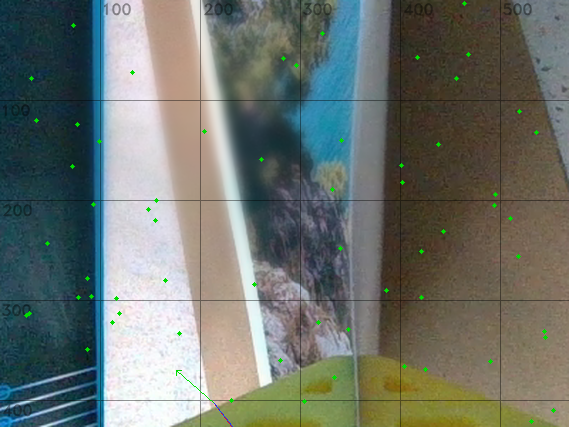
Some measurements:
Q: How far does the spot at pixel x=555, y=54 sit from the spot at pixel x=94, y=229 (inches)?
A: 22.8 inches
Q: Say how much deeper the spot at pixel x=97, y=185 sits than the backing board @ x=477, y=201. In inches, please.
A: 17.2 inches
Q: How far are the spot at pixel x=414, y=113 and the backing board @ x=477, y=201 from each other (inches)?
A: 1.8 inches
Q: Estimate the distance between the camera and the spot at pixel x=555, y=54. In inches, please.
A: 6.7 inches
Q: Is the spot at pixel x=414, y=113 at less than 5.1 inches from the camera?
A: No
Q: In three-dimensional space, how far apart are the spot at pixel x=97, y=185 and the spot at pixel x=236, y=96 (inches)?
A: 13.7 inches
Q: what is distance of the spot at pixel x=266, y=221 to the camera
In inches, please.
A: 12.7 inches
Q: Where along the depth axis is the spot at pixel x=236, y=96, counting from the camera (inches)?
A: 13.4 inches
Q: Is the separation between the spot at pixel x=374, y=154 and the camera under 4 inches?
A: No
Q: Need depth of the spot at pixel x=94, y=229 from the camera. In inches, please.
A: 26.0 inches
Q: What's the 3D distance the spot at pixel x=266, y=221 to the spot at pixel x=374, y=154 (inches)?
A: 4.7 inches
